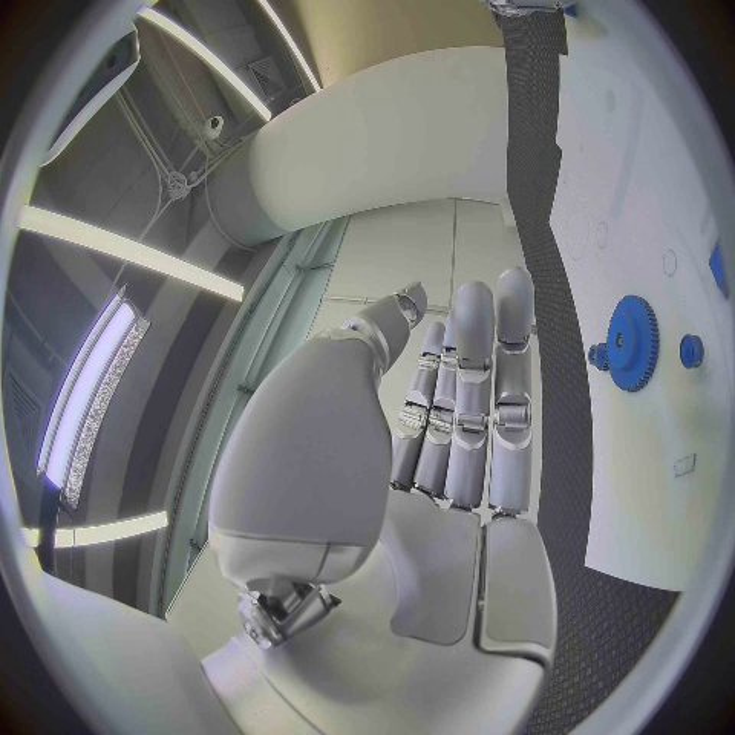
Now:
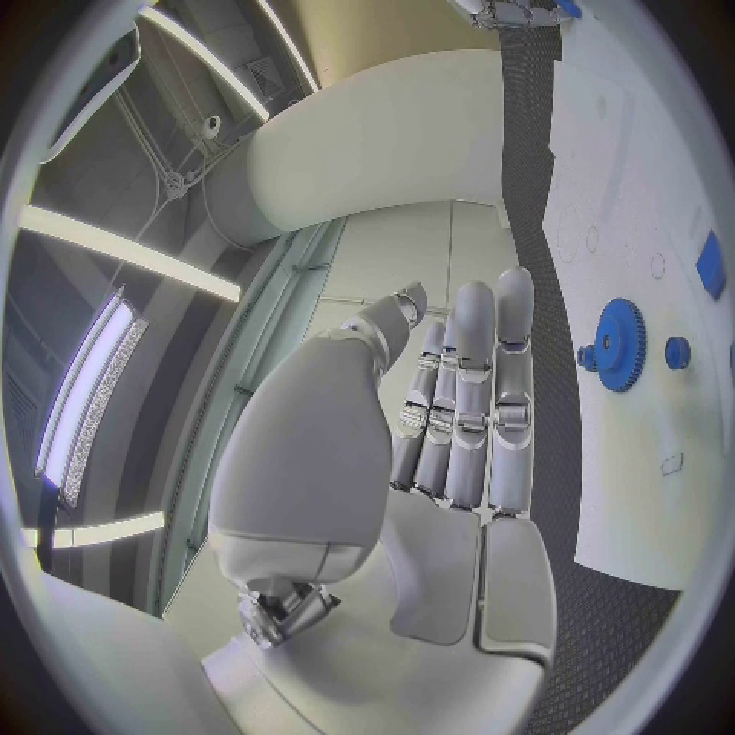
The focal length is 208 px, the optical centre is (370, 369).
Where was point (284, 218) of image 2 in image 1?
[286, 217]
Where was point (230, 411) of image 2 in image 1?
[233, 411]
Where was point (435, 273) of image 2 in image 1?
[439, 271]
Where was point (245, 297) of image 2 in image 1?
[248, 297]
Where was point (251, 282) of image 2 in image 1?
[254, 282]
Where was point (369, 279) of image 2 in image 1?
[373, 278]
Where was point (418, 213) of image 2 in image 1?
[422, 212]
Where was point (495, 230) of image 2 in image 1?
[499, 228]
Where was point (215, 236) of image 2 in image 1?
[217, 236]
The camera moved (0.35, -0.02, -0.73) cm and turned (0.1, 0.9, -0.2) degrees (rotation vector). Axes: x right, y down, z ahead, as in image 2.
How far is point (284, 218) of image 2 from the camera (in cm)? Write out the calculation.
Same point in image 1: (286, 217)
Lens distortion: too large to triangulate
Depth ~ 145.0 cm
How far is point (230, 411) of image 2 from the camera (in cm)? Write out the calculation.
Same point in image 1: (233, 411)
Lens distortion: too large to triangulate
Depth ~ 154.0 cm
